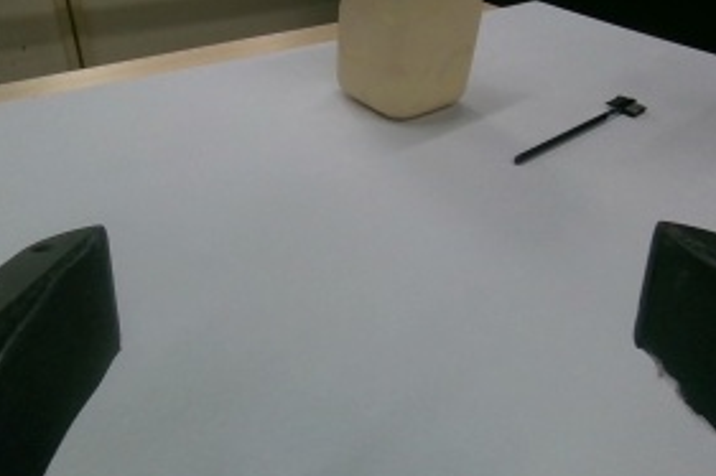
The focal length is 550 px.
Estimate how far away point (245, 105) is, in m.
0.421
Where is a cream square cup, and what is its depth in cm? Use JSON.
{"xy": [408, 3], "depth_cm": 35.5}
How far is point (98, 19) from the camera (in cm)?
144.8
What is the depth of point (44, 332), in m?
0.067
